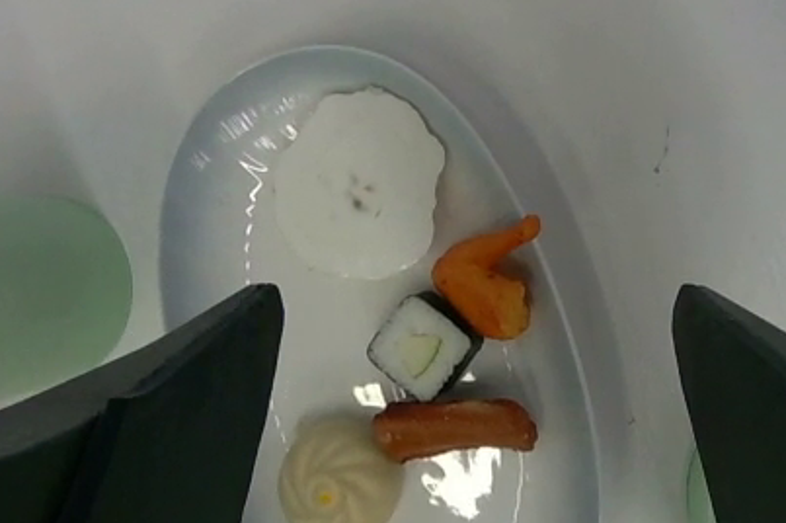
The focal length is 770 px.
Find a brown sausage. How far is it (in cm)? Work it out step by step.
Position in the image: (412, 430)
Edge pixels: (375, 432), (535, 428)
Size in the image = √((535 − 375)² + (432 − 428)²) = 160 px
Physical size ≈ 7.5 cm
Depth = focal length × physical size / size in the image = 770 × 7.5 / 160 = 36.1 cm
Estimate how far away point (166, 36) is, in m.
0.421
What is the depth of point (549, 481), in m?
0.363
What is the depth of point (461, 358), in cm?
35.4
